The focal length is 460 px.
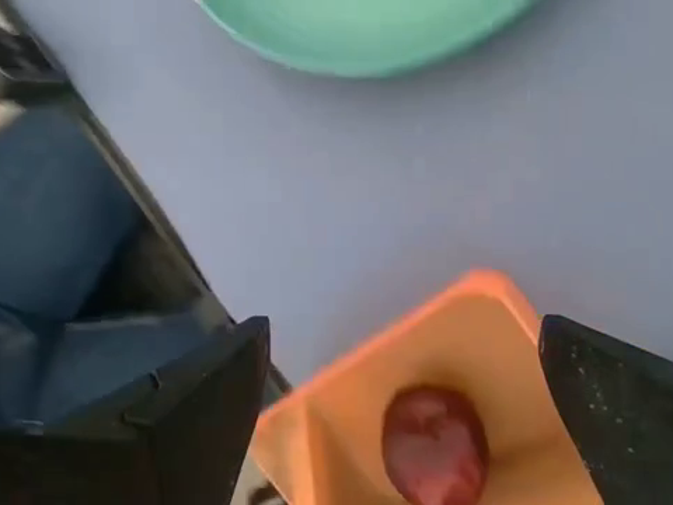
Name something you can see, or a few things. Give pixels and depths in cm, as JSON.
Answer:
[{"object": "fruit", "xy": [435, 438], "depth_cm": 24.7}]

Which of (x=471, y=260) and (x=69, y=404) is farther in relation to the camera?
(x=69, y=404)

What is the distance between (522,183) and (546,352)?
164mm

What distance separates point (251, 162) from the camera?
30.9 cm

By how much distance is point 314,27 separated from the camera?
0.784 feet

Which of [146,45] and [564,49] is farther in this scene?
[146,45]

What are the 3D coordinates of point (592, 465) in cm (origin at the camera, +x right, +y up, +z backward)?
(4.9, -4.1, -8.3)

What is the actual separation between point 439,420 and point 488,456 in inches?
1.42

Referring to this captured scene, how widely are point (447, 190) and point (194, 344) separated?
397mm

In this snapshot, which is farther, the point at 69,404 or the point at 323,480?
the point at 69,404

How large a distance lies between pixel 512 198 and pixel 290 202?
140 mm

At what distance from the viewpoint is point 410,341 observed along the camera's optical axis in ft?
0.955

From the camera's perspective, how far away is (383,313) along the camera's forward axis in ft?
0.976

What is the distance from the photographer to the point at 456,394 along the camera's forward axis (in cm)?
27.1

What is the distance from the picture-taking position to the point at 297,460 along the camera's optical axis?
28.4 cm

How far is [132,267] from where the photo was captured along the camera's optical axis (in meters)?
0.567

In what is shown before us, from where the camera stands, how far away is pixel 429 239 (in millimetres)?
272

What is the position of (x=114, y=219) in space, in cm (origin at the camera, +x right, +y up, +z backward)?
(-23.9, 3.6, -50.2)
